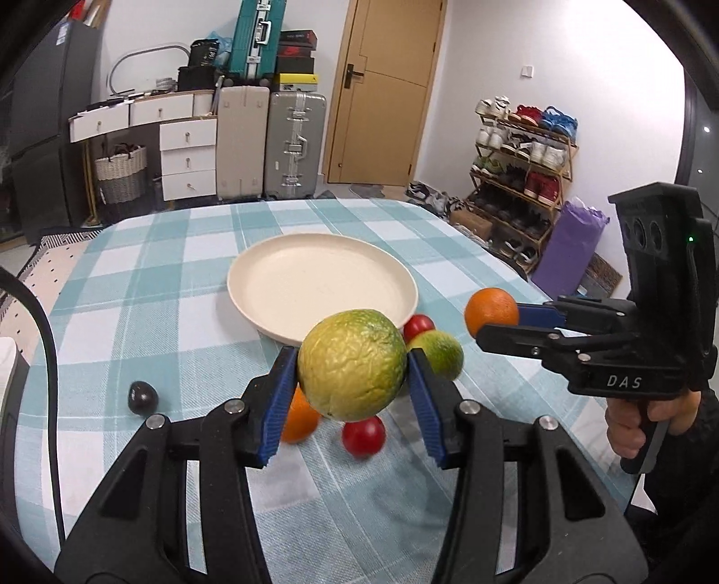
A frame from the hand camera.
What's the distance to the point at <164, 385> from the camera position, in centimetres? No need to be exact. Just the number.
20
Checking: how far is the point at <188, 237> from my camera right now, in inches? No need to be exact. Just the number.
17
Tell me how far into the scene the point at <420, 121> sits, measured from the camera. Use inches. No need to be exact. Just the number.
101
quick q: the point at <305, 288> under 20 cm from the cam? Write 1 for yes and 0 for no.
0
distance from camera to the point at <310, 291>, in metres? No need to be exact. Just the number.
0.35
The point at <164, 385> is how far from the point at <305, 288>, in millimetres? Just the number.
207
